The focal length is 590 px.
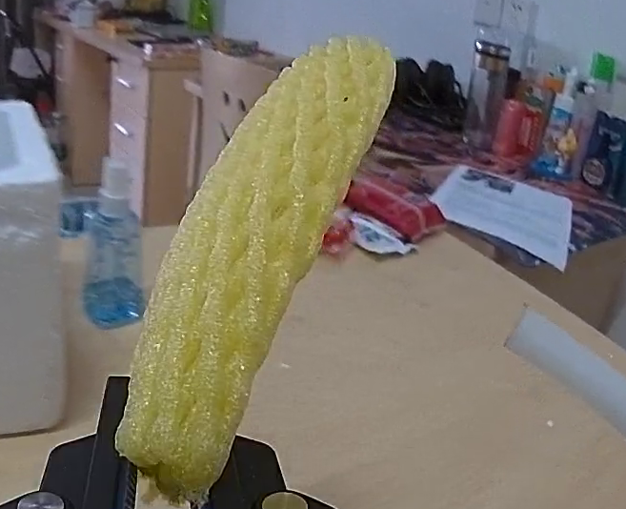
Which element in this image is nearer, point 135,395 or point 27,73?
point 135,395

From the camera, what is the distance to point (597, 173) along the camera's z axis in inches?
40.80

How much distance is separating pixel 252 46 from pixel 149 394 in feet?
6.359

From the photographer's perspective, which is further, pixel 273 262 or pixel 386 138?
pixel 386 138

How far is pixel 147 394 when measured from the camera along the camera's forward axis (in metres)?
0.084

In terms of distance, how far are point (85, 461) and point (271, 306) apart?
0.129ft

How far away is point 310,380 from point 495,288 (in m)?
0.277

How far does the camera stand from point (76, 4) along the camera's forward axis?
2.445 meters

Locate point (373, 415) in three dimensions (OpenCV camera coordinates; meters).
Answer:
(0.045, 0.108, 0.390)

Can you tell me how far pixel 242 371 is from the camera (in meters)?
0.084

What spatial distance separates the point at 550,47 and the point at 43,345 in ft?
3.985

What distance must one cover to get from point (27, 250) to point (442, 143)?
0.970 m

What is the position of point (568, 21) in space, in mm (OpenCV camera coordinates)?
(576, -477, 1109)

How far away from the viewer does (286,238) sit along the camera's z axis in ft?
0.289

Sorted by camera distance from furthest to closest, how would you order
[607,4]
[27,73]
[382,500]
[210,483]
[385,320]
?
[27,73] > [607,4] > [385,320] > [382,500] > [210,483]

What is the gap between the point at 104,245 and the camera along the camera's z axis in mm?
399

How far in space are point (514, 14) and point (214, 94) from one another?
2.333ft

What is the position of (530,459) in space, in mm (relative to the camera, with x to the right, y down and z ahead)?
(158, 138, 372)

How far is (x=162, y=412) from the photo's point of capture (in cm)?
8.2

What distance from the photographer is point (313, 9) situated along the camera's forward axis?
179.1 centimetres

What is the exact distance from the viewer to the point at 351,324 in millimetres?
489

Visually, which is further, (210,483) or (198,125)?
(198,125)

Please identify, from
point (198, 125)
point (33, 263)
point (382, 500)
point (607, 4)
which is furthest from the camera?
point (198, 125)
